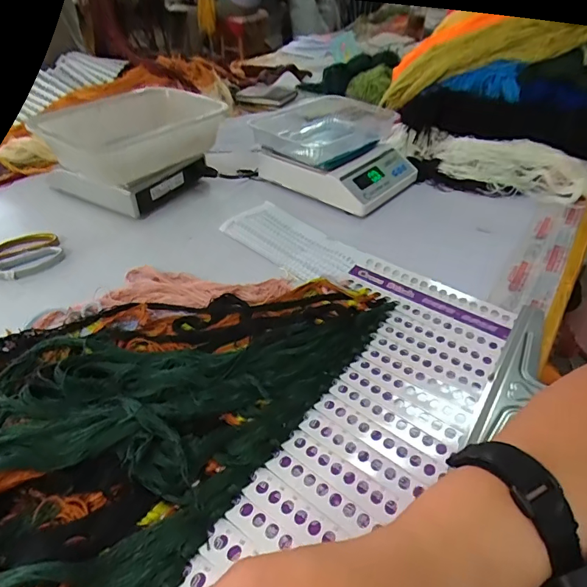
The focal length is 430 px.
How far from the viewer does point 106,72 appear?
3.361 feet

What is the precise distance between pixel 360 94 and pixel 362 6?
1102 mm

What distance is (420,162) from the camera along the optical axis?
86.3 cm

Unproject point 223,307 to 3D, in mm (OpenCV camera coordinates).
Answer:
(-84, 17, 515)

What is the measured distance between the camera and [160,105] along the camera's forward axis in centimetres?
81.2

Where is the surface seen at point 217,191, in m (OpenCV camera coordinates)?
(-0.143, -0.191, 0.795)

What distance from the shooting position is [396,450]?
0.39 metres

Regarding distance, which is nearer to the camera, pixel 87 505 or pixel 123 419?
pixel 87 505

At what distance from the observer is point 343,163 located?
83.4cm

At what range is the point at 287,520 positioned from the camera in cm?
34.4

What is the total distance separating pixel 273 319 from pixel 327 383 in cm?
10.1

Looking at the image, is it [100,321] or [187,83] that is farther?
[187,83]

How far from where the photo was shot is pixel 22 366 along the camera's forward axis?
439 mm

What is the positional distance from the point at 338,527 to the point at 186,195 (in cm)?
62.8

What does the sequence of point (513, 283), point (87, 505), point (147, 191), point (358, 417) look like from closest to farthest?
point (87, 505)
point (358, 417)
point (513, 283)
point (147, 191)

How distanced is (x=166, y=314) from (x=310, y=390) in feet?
0.67

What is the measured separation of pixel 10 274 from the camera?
585 millimetres

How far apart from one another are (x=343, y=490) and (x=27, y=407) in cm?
28.6

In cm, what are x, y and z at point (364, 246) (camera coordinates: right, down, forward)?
(13.6, -8.9, 81.7)

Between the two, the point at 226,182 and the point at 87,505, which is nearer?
the point at 87,505

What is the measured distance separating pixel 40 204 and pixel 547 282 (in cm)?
86.8

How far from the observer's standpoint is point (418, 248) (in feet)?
2.82

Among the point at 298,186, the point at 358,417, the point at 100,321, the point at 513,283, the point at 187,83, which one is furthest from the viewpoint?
the point at 187,83
